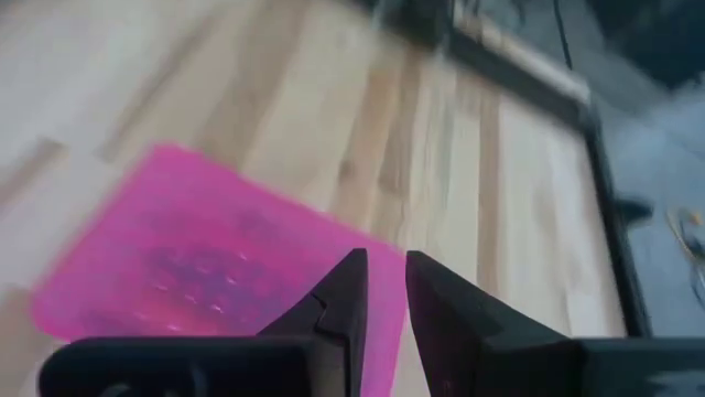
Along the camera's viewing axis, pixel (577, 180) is 21.8 inches out.
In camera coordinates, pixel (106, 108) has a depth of 11.5 inches.
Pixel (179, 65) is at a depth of 13.4 inches.
